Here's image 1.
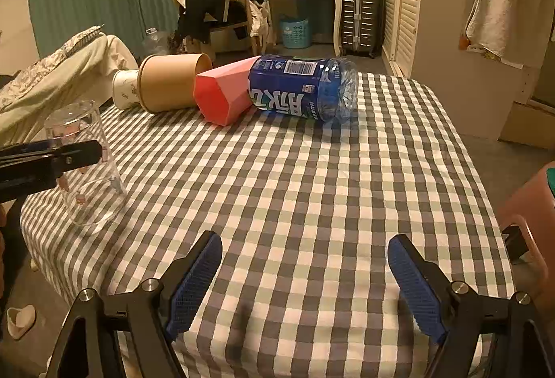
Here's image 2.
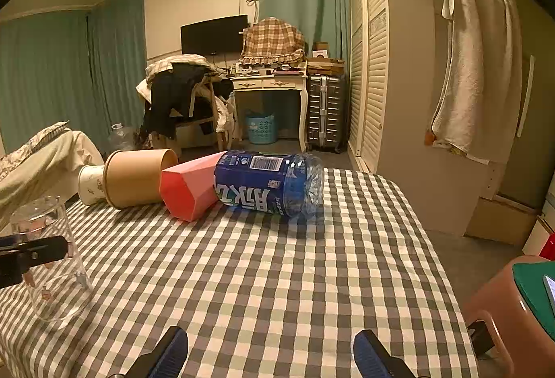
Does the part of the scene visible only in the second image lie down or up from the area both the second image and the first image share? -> Up
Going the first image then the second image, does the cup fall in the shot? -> Yes
